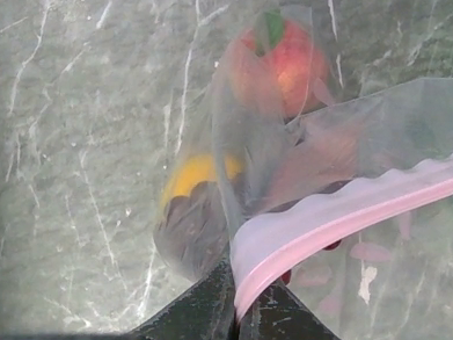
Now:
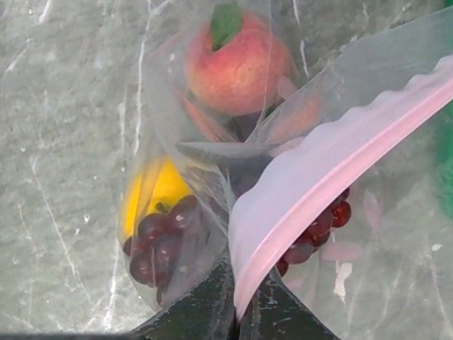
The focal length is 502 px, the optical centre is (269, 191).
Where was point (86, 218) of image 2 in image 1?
[127, 211]
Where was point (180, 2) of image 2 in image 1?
[226, 14]
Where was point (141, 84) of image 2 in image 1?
[187, 88]
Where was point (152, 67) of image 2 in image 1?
[197, 73]
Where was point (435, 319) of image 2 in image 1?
out of view
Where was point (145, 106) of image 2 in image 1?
[189, 108]
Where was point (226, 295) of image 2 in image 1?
on the gripper
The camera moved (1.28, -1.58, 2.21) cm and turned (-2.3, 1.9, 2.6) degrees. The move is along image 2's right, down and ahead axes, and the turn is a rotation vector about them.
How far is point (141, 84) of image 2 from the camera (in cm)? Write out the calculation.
In image 1: (187, 88)
Lens distortion: small
Corrected for the turn = (187, 88) rotated by (2.3, -1.9, -2.6) degrees = (164, 70)
Shift in x = 164 − 141 = 23 px
Pixels from centre = 164 − 269 = -105 px
Depth = (focal length × move right − pixels from centre × move ahead) ÷ shift = (502 × 1.28 − (-105) × 2.21) ÷ 23 = (642.56 − (-232.05)) ÷ 23 = 874.61 ÷ 23 = 38.0 cm
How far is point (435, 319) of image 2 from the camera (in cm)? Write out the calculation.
In image 1: out of view, so can't triangulate
Depth by eye ≈ 42.8 cm
